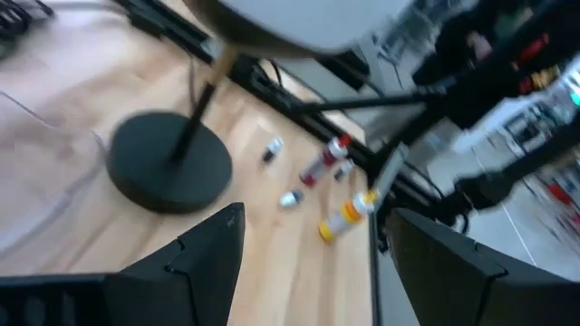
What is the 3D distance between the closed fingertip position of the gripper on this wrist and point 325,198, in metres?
0.43

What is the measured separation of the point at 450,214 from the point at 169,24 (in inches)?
29.85

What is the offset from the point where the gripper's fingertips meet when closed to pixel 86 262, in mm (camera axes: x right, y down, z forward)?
(-201, 70, 160)

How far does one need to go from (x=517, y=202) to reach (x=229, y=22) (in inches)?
229.00

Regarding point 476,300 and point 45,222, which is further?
point 45,222

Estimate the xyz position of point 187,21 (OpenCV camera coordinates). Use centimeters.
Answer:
(-21.6, -29.7, 59.8)

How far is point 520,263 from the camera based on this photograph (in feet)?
0.22

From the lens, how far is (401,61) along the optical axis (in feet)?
12.25

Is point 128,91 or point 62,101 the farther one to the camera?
point 128,91

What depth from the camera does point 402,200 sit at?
715 mm

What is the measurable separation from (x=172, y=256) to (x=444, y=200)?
2.541 feet

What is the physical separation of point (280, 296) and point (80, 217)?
23.6 centimetres

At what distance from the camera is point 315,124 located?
25.69 inches

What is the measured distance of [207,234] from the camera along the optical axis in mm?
77

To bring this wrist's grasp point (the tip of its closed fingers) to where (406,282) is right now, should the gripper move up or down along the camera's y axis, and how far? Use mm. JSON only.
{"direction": "down", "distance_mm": 18}

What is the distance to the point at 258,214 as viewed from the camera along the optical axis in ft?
1.39

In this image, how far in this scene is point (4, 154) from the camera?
0.939 ft

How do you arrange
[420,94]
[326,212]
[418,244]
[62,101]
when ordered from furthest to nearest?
[420,94], [326,212], [62,101], [418,244]

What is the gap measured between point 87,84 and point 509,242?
4269 mm

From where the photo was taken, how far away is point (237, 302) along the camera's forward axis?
326 mm

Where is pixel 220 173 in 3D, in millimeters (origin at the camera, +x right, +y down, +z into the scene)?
(-96, 10, 393)

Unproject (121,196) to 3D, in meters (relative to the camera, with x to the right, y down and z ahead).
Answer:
(-0.190, 0.035, 0.325)

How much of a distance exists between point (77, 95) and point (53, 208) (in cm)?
16.7

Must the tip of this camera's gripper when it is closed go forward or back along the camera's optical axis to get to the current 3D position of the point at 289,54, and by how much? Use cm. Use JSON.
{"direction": "forward", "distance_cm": 11.1}

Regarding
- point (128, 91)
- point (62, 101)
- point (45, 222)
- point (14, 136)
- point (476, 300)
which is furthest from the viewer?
point (128, 91)

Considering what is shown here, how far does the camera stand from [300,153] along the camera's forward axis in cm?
57.7

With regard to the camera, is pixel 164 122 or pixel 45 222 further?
pixel 164 122
